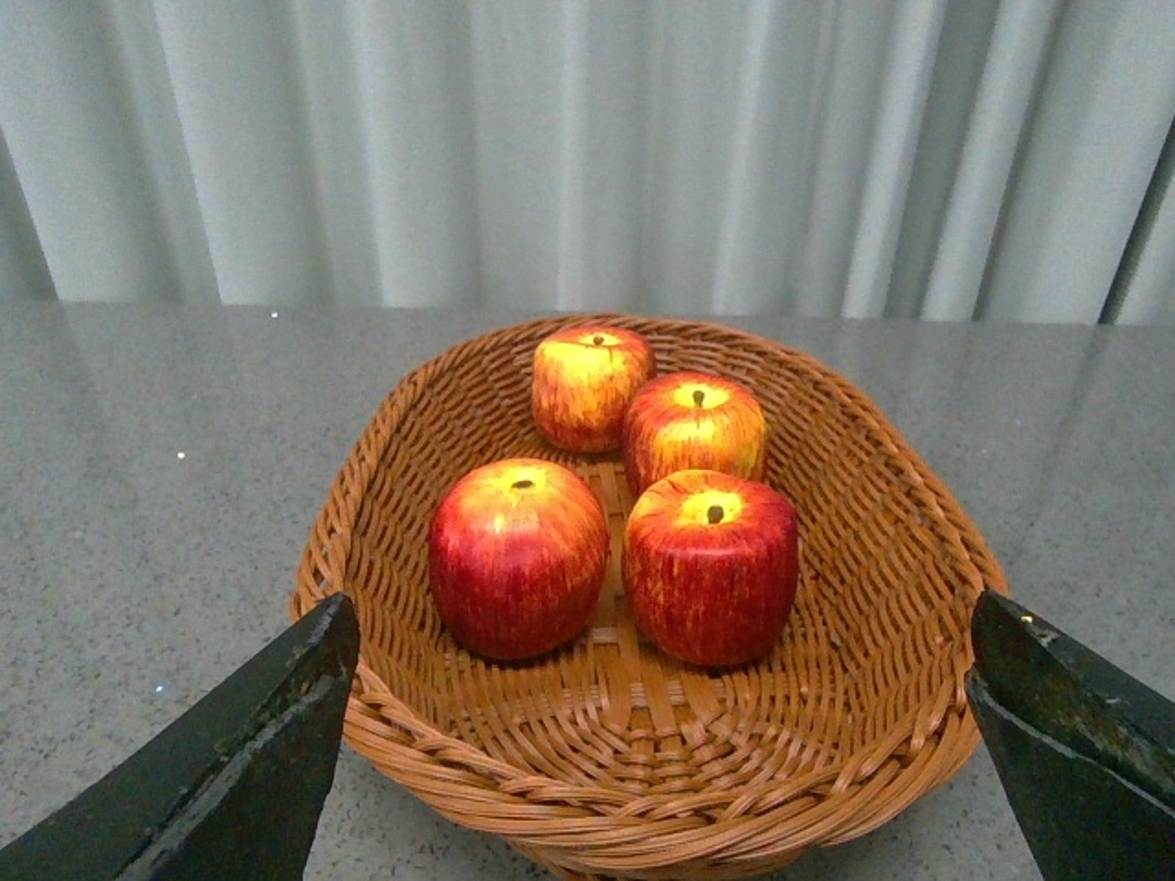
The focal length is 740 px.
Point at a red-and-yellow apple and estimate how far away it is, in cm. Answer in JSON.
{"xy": [687, 421], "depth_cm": 32.3}
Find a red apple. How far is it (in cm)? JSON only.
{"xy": [590, 368], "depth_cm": 37.8}
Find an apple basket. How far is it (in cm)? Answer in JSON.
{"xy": [617, 760], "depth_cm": 23.8}
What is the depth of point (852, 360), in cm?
57.9
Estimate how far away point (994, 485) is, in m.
0.42
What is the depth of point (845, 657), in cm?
27.7
